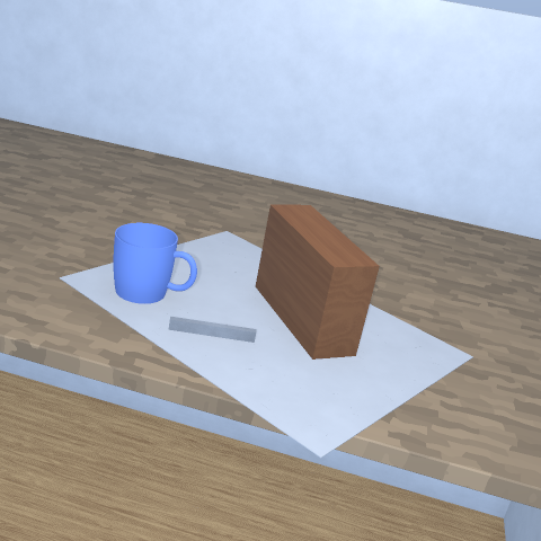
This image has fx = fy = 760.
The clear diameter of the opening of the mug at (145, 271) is 8.9 cm.
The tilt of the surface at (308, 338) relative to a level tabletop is 90°.
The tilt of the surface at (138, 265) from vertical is 2°.
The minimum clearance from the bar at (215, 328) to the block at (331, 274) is 6.4 cm.
